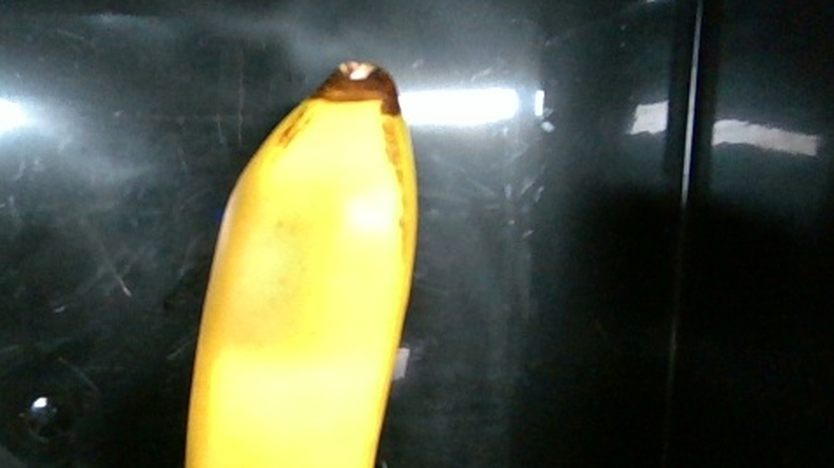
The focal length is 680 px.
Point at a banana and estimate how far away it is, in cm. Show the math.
Position in the image: (309, 287)
Edges: (197, 356), (388, 390)
Apparent size = √((388 - 197)² + (390 - 356)²) = 194 px
Physical size ≈ 3.3 cm
Depth = focal length · physical size / apparent size = 680 · 3.3 / 194 = 11.6 cm
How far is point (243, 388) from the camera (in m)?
0.111
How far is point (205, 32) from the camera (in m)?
0.146
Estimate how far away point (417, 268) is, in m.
0.156
